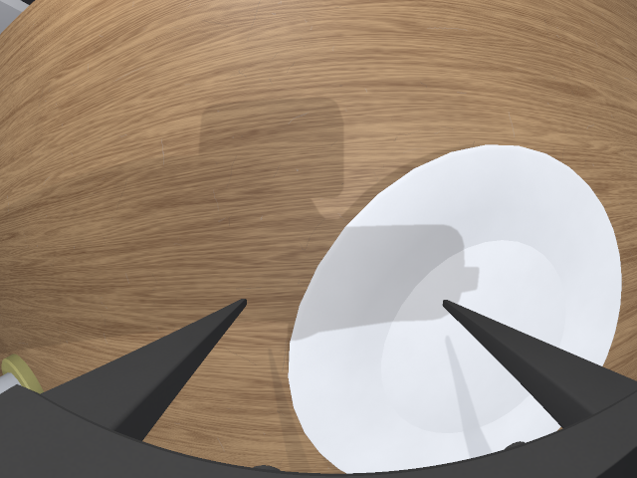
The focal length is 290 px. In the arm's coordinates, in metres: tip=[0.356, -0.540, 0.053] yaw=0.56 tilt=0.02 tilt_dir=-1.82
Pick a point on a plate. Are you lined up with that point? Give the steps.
Plate: pixel (396, 331)
Where the gripper would land: (346, 302)
Offset right in the image ≈ 0.031 m
Offset up in the image ≈ -0.022 m
Image right, in the arm's axes = (cos(yaw), sin(yaw)) = (cos(0.56), sin(0.56)) = (0.847, 0.531)
Image up, in the arm's axes = (-sin(yaw), cos(yaw)) = (-0.531, 0.847)
Move = offset right × image right + offset up × image up = 0.031 × (0.847, 0.531) + (-0.022) × (-0.531, 0.847) = (0.038, -0.002) m
New position = tip + move = (0.356, -0.540) + (0.038, -0.002) = (0.394, -0.542) m
Distance to move = √(0.038² + (-0.002)²) = 0.038 m
Lined up (within 0.02 m)? 0.038 ≥ 0.02, so no
